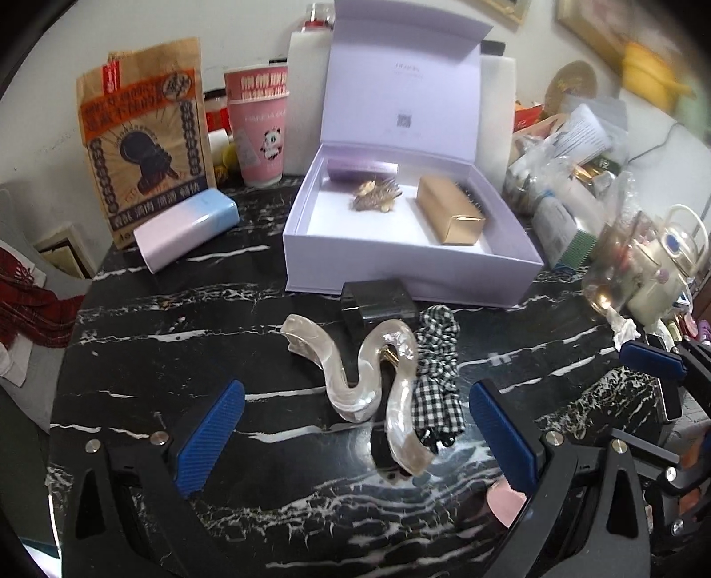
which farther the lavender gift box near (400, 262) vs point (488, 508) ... the lavender gift box near (400, 262)
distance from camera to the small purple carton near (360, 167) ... 31.2 cm
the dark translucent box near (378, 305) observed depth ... 18.1 cm
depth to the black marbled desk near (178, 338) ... 18.9 cm
